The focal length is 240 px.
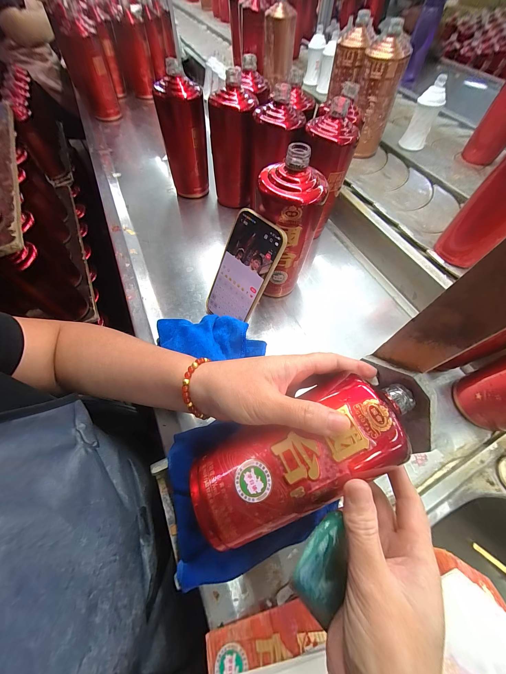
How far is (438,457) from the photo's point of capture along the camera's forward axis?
29.1 centimetres

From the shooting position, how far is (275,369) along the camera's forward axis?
7.93 inches

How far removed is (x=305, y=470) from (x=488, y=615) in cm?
24.2

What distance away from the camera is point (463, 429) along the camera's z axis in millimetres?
306

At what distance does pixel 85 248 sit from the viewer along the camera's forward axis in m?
0.690

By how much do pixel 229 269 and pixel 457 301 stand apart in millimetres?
252

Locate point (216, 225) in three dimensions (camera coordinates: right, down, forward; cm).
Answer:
(-7.5, -23.0, 48.6)

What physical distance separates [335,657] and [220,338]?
28.5cm

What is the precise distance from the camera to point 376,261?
474 millimetres

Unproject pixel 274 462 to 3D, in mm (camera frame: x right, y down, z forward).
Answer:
(16, 94, 177)

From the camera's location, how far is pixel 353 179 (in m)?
0.512

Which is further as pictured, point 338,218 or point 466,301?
point 338,218

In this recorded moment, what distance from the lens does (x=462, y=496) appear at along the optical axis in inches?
10.55

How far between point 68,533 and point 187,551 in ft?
0.311

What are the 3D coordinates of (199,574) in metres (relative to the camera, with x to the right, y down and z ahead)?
(-0.043, 0.193, 0.192)

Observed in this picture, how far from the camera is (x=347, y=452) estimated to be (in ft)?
0.557

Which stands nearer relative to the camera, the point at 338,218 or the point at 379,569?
the point at 379,569

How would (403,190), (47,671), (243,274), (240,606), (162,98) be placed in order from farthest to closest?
(403,190)
(162,98)
(243,274)
(240,606)
(47,671)

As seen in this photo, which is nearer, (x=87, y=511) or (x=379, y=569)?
(x=379, y=569)

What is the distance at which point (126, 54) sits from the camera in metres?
0.689

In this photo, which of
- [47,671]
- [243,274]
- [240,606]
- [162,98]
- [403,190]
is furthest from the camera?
[403,190]

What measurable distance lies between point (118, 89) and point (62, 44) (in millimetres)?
226

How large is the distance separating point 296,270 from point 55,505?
359mm
